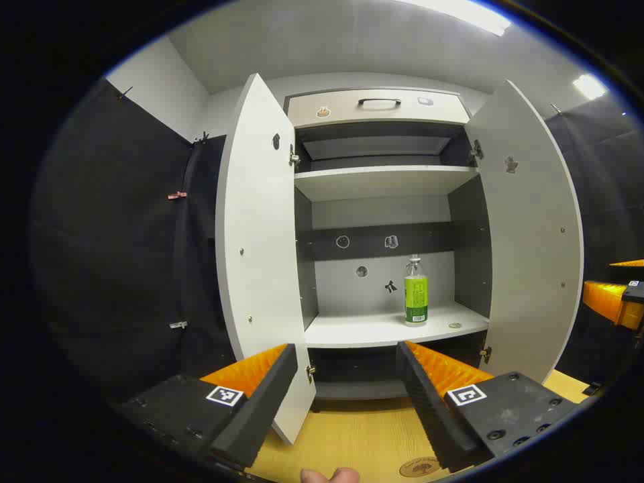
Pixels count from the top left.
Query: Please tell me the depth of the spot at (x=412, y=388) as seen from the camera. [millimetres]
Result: Depth: 88 mm.
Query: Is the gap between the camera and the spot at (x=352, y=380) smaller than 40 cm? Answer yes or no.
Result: no
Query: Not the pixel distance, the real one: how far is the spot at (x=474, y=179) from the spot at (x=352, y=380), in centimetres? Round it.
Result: Estimated: 75 cm.
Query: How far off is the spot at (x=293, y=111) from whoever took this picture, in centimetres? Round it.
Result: That's 50 cm.
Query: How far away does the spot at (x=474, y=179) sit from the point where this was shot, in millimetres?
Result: Close to 452 mm.
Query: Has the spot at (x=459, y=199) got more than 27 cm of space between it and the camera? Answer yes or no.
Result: yes
